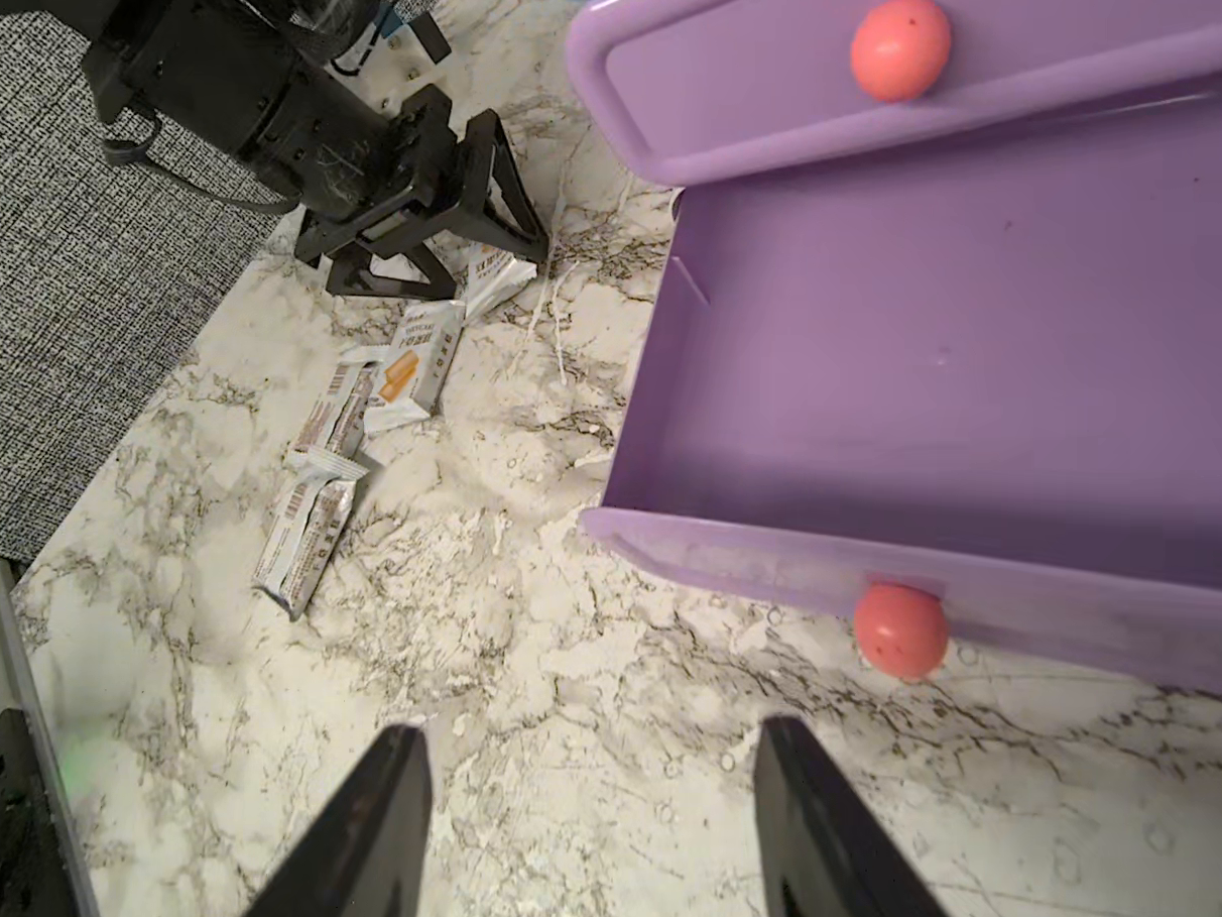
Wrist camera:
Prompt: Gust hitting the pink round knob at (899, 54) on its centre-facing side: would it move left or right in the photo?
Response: right

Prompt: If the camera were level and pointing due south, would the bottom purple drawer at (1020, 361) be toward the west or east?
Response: west

